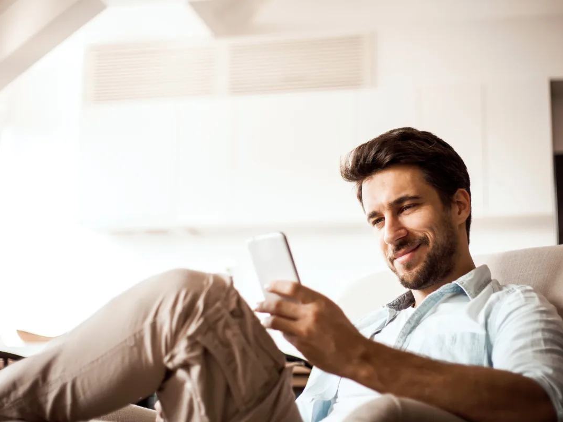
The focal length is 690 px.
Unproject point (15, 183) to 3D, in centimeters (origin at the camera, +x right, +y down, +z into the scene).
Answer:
(-179, -19, 463)

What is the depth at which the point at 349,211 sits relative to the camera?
3.89 meters

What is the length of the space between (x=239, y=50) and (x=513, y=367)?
3346 millimetres

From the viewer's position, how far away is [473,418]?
1.09 meters

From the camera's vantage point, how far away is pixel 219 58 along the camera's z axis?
4257 mm

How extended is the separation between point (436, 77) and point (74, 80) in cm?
242

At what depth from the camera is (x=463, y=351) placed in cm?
138

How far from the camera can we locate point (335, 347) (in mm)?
1134

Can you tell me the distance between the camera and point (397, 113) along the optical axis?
12.7ft

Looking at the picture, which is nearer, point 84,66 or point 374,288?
point 374,288

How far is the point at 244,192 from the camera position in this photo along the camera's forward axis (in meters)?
4.02

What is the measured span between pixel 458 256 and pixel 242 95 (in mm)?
2630

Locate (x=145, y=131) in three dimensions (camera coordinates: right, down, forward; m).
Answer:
(-0.82, -0.48, 4.18)

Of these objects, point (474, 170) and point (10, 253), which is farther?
point (10, 253)

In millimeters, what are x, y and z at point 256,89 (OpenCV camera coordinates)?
(-152, -725, 4147)

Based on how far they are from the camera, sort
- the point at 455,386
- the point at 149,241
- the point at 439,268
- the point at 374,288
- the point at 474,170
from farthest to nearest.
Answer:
the point at 149,241 > the point at 474,170 > the point at 374,288 > the point at 439,268 > the point at 455,386

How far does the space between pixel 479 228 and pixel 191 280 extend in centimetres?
317

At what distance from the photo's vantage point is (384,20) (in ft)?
14.0

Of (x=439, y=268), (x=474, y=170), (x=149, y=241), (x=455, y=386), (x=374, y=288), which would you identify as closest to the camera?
(x=455, y=386)

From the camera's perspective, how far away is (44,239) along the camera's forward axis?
454 cm

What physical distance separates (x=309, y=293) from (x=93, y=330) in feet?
1.15

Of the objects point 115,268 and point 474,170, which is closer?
point 474,170

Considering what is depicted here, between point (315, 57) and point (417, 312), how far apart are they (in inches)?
109
